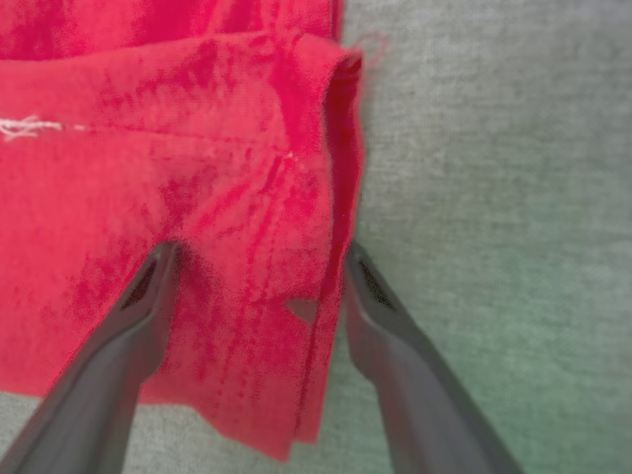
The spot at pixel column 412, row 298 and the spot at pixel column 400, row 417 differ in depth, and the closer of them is the spot at pixel column 400, row 417.
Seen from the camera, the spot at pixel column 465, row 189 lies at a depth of 9.1 cm.
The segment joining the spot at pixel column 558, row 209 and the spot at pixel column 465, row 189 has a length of 1.8 cm.
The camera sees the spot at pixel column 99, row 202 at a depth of 10.4 cm.
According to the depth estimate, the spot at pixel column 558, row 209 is 8.9 cm from the camera.
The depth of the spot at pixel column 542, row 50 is 8.5 cm.
